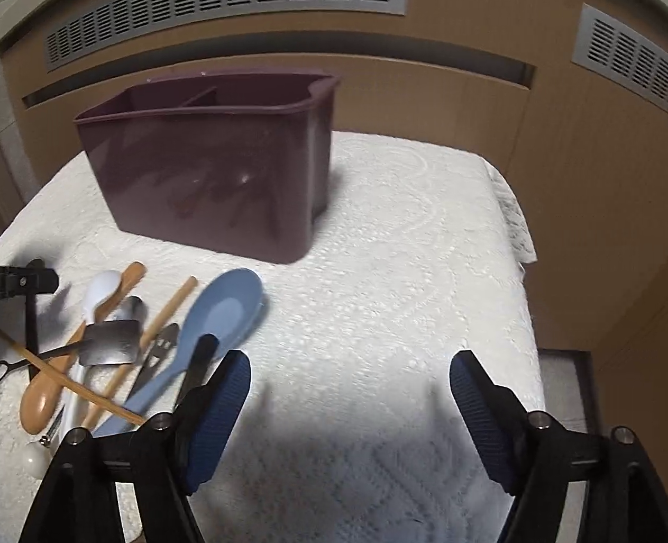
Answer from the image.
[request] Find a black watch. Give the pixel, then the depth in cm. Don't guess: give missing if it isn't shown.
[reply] missing
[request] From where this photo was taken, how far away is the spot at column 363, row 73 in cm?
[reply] ~30.0 centimetres
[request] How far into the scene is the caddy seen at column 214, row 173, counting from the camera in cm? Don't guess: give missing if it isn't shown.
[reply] ~15.4 centimetres
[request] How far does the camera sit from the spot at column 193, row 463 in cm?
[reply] ~6.6 centimetres
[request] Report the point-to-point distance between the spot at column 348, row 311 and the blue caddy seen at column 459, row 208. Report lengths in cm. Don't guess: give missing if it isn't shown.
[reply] missing
